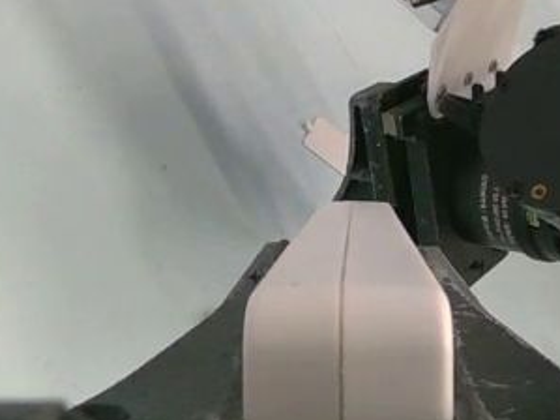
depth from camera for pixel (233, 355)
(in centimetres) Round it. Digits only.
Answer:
10
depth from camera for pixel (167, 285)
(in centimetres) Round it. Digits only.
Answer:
40
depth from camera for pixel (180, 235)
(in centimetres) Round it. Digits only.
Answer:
42
